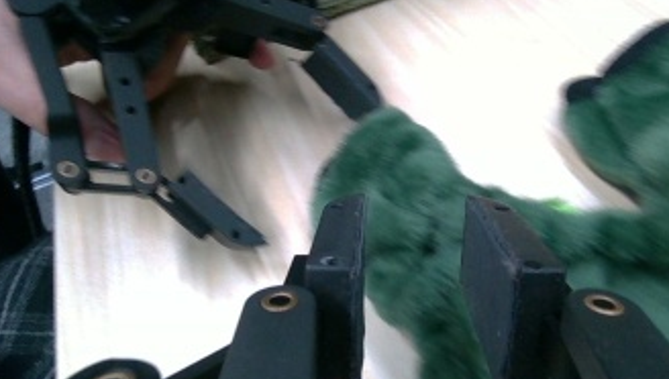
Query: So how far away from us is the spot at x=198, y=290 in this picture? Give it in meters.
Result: 0.18
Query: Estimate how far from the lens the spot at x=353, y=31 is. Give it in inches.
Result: 10
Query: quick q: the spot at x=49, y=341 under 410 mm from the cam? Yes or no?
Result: yes
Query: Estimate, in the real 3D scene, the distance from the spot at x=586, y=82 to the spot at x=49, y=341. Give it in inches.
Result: 12
